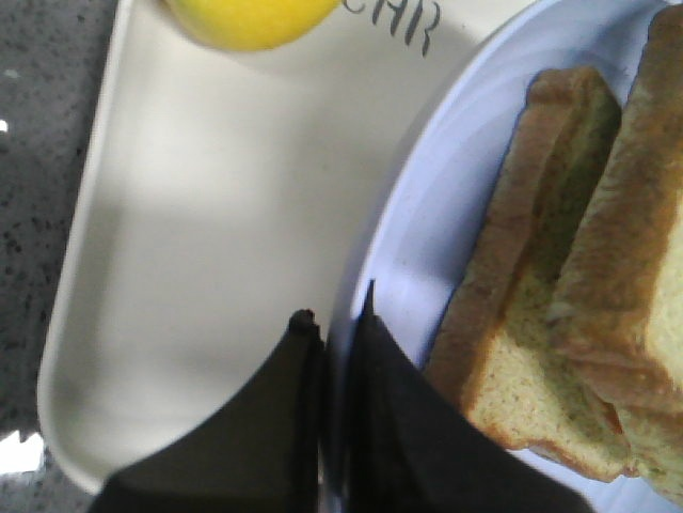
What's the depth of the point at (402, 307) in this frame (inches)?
6.1
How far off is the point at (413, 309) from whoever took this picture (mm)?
159
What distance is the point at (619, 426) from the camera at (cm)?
16.3
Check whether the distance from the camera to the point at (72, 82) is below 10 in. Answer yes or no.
yes
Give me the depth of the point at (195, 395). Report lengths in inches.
7.1
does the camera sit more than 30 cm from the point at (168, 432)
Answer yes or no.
no
